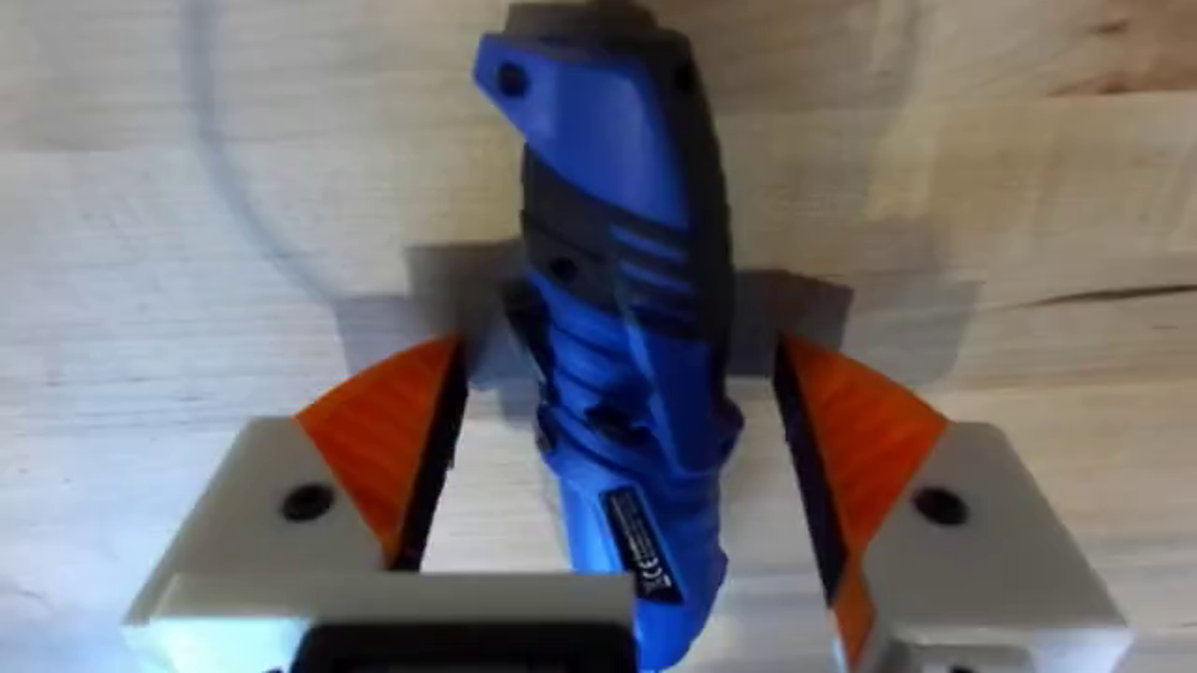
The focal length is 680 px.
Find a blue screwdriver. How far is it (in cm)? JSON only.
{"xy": [599, 171], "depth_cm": 13.6}
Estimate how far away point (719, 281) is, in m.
0.158
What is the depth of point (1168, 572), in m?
0.270
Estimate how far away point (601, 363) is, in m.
0.161
